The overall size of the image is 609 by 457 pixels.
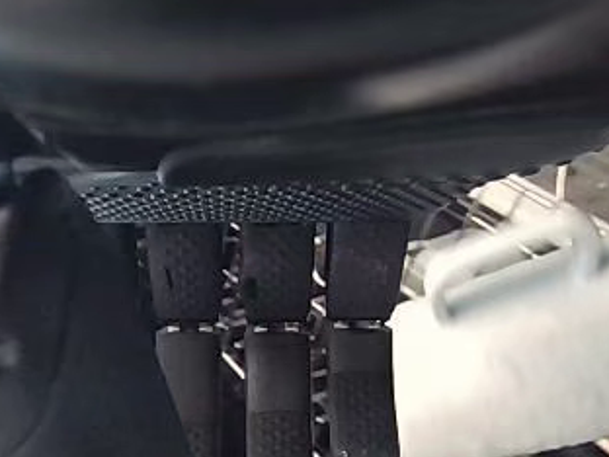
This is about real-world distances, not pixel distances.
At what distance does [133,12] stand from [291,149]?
0.064ft

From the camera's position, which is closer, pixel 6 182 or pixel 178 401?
pixel 6 182

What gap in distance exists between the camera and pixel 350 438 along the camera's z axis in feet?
0.44

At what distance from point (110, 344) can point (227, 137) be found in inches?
0.98

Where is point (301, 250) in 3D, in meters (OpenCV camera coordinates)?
(-0.001, 0.005, 0.132)

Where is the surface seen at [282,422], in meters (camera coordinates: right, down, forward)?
(-0.005, 0.045, 0.131)

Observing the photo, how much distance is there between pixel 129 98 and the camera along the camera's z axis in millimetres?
48

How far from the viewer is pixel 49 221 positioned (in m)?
0.05

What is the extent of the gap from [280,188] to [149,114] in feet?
0.10

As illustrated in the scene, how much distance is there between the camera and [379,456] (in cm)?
13.4

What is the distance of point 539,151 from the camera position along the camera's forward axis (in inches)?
2.57

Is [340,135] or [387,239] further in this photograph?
[387,239]

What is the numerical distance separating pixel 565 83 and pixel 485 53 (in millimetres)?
10

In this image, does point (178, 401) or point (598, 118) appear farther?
point (178, 401)

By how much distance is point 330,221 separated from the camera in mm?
119

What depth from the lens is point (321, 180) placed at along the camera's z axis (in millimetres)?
65

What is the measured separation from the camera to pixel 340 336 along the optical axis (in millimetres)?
140

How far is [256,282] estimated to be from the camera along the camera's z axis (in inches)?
5.22

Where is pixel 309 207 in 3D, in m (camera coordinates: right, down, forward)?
(0.001, -0.003, 0.099)
